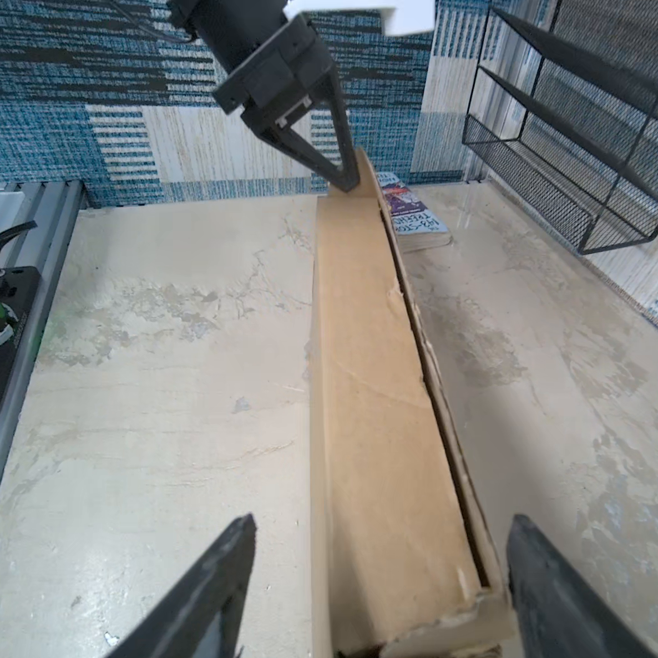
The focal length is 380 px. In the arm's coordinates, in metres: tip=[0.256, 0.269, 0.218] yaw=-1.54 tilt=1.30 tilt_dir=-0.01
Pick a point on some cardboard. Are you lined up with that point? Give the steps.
Cardboard: at (410, 597)
Where the gripper would land, going straight down: (361, 583)
Offset right in the image: about 0.015 m
Offset up in the image: about -0.003 m
Image right, in the arm's axes = (cos(yaw), sin(yaw)) = (cos(-1.54), sin(-1.54)) = (0.031, -1.000)
Image up, in the arm's axes = (-sin(yaw), cos(yaw)) = (1.000, 0.031)
Move = offset right * image right + offset up * image up = 0.015 * (0.031, -1.000) + (-0.003) * (1.000, 0.031) = (-0.003, -0.015) m
New position = tip + move = (0.256, 0.269) + (-0.003, -0.015) = (0.253, 0.254) m
Length of the move = sqrt((-0.003)^2 + (-0.015)^2) = 0.015 m
Lined up (within 0.02 m)? 0.015 < 0.02, so yes
